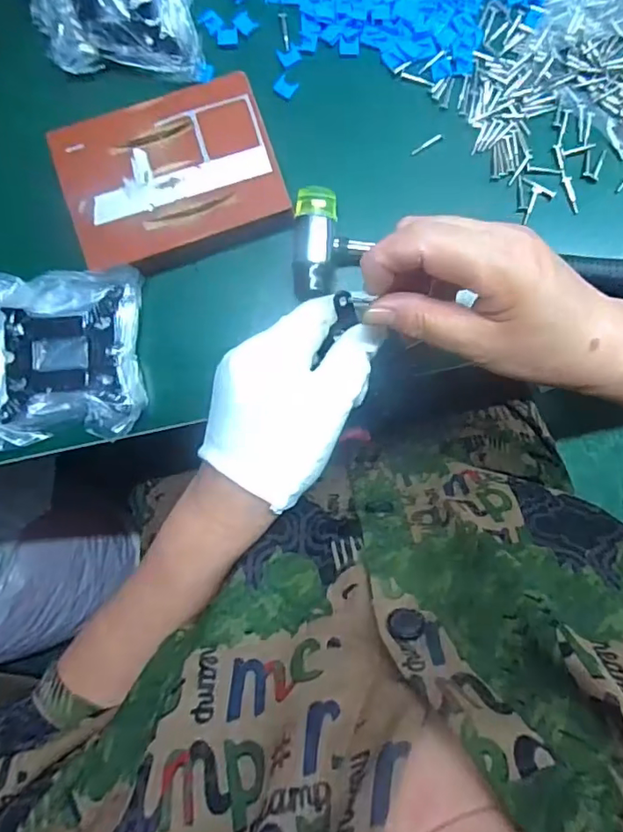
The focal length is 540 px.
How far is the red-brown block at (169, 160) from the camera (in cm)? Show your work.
Edge pixels: (68, 213), (271, 147)
Physical size ~ 14.5 cm
Size in the image = sqrt((271 - 68)**2 + (213 - 147)**2) = 213 px
Distance from the camera = focal length * physical size / size in the image = 540 * 14.5 / 213 = 36.8 cm
